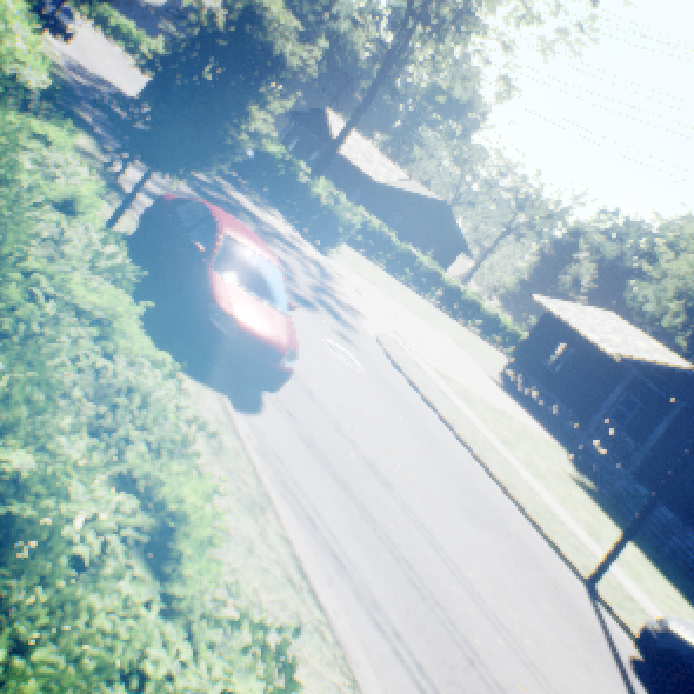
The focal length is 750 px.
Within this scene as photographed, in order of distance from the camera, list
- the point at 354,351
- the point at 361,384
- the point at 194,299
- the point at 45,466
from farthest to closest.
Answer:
1. the point at 354,351
2. the point at 361,384
3. the point at 194,299
4. the point at 45,466

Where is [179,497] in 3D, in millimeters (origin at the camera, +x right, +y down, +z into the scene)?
(-783, 683, 3892)

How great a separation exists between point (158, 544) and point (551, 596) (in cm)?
1091

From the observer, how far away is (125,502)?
3.69m

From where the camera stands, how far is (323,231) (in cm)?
3529

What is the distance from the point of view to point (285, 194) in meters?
38.3

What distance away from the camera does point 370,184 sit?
193ft

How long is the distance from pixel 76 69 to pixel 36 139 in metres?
26.1

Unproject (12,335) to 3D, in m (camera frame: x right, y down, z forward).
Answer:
(-1.83, -0.11, 4.41)

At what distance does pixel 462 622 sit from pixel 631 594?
876cm

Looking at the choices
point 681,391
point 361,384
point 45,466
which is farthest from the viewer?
point 681,391

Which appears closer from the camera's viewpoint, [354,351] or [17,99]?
[17,99]

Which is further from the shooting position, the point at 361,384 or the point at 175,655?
the point at 361,384

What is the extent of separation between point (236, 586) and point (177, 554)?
32cm

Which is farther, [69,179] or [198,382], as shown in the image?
[198,382]

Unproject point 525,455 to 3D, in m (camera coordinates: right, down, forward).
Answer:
(5.68, 3.19, 23.96)

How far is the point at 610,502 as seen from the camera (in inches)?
1090

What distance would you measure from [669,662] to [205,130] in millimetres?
11602

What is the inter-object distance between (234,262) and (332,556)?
496 centimetres

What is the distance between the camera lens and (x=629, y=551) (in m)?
21.7

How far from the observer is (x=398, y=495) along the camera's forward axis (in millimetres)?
12313

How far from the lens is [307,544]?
8.83 metres

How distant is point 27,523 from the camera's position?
3.22 meters
